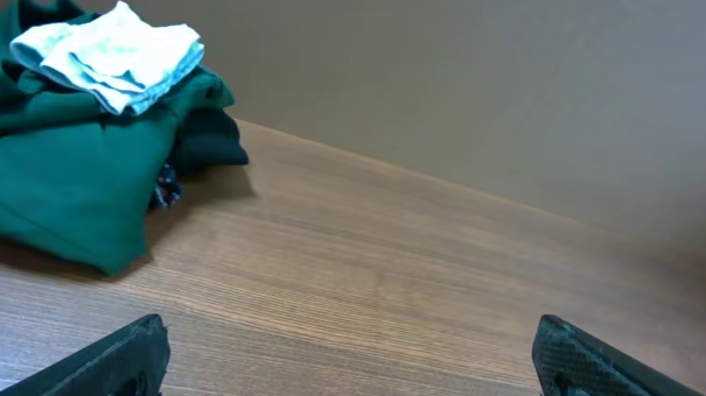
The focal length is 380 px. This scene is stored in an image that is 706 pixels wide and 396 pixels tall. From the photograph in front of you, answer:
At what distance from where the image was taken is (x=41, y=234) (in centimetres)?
25.9

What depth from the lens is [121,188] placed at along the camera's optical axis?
294mm

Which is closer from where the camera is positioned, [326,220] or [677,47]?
[326,220]

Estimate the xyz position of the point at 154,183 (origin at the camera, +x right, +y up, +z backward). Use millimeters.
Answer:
(-170, 13, -325)

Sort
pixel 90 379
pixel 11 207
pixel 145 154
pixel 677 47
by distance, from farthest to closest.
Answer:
pixel 677 47
pixel 145 154
pixel 11 207
pixel 90 379

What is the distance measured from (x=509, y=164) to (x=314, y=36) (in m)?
0.374

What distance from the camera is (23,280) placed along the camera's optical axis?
0.263 m

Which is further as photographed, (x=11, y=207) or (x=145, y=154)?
(x=145, y=154)

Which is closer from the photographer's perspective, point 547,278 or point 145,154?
point 145,154

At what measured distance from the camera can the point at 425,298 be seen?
37.7 centimetres

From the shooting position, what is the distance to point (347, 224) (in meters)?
0.447

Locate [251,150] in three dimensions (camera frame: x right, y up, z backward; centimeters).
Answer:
(-14.0, 6.5, -52.5)

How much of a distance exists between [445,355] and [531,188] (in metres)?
0.431

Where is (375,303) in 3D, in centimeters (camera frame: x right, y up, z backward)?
(2.1, -9.8, -35.0)

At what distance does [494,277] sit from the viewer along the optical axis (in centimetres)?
44.7

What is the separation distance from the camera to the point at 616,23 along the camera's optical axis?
0.520 metres

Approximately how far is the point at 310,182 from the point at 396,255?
156 mm

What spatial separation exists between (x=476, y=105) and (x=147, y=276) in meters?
0.499

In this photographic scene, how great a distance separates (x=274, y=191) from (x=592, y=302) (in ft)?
1.369

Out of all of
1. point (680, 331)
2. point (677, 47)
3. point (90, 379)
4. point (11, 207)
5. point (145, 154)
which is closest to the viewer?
point (90, 379)

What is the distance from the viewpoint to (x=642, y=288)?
0.543m

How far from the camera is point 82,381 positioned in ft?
0.217

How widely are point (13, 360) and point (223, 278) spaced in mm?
136
